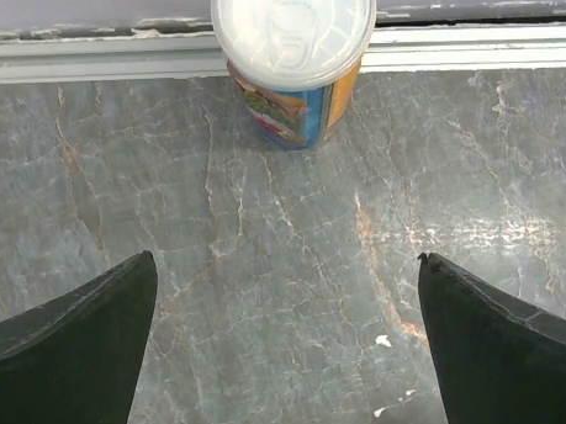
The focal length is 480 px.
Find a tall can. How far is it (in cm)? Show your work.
Pixel: (294, 3)
Edge pixels: (227, 59), (375, 12)
Size in pixels = √((375 − 227)² + (59 − 12)²) = 155 px
Real size ≈ 6.2 cm
Distance from the camera = focal length × real size / size in pixels = 480 × 6.2 / 155 = 19.2 cm
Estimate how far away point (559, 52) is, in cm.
37.9
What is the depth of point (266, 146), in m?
0.33
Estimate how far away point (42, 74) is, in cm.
38.5
